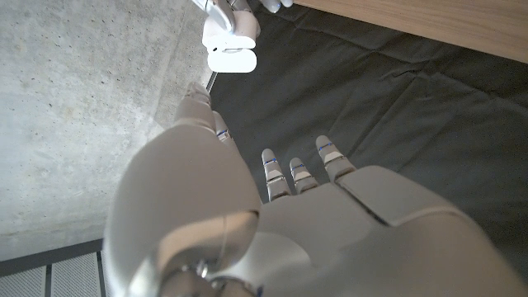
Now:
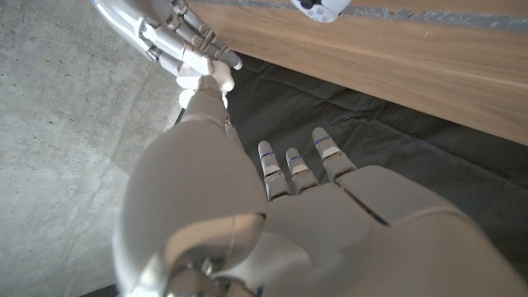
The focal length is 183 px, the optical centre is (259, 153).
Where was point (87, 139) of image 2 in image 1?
[132, 98]
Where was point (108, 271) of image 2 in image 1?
hidden
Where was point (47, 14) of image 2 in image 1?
out of view
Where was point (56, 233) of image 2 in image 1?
[118, 179]
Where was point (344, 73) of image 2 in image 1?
[405, 11]
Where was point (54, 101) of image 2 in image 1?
[102, 61]
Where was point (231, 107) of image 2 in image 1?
[263, 64]
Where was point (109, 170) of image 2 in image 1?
[153, 128]
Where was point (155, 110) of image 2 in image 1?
[189, 69]
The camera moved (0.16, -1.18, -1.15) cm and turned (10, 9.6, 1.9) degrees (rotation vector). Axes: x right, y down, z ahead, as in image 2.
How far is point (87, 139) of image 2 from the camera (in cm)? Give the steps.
Match in image 1: (132, 98)
Lens distortion: small
With the camera's turn undone = (132, 98) rotated by (-10, -9.6, -1.9) degrees = (85, 131)
Parallax in y = 131 − 139 = -8 px, too small to triangulate
Estimated depth ≈ 70.6 cm
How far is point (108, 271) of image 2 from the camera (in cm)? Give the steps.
Match in image 1: hidden, so can't triangulate
Estimated depth ≈ 101.7 cm
